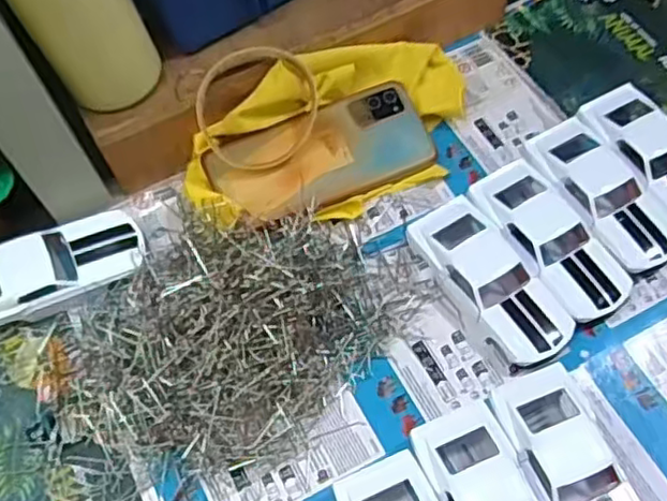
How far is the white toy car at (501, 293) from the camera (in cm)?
46.1
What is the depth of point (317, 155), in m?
0.497
